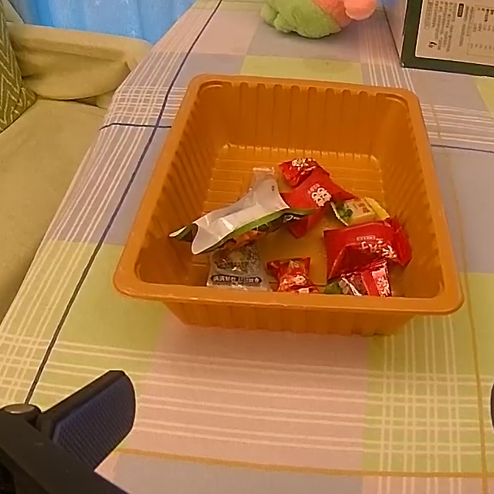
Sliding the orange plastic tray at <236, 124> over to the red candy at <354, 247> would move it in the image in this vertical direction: down.
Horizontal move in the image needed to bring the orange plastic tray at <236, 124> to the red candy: right.
